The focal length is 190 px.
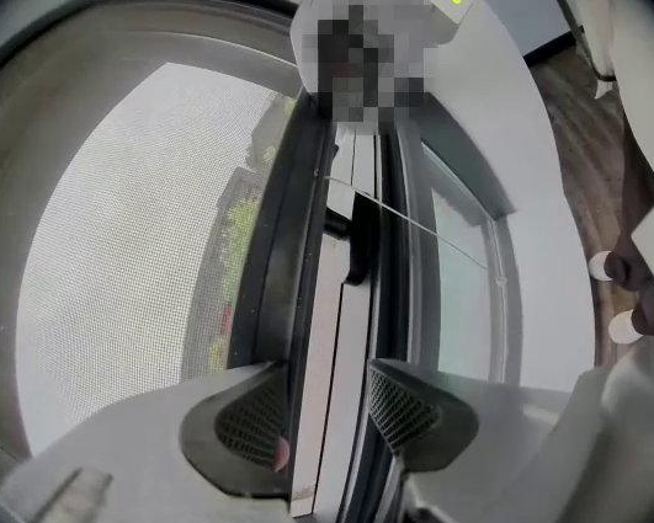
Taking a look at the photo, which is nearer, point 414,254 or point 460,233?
point 414,254

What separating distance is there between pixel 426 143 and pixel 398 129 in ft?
1.19

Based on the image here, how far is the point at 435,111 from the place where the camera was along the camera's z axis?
369mm

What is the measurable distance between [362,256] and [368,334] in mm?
75

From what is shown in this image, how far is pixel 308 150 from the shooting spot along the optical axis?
11.9 cm

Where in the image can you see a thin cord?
(432, 235)

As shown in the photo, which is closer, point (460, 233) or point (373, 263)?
point (373, 263)

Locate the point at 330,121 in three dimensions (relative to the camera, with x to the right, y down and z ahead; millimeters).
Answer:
(3, -115, 133)

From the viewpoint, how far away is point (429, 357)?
156mm

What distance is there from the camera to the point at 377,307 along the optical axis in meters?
0.16

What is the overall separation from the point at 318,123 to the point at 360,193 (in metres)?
0.09

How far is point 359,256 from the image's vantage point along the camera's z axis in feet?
0.60

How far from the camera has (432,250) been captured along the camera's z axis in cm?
18.9

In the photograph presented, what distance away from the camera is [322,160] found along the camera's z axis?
4.77 inches

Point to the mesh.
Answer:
(113,282)

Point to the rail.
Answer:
(324, 368)

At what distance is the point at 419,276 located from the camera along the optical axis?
0.17m

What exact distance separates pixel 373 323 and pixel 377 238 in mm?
82

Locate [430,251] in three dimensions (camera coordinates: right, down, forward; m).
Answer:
(0.111, -0.011, 0.185)
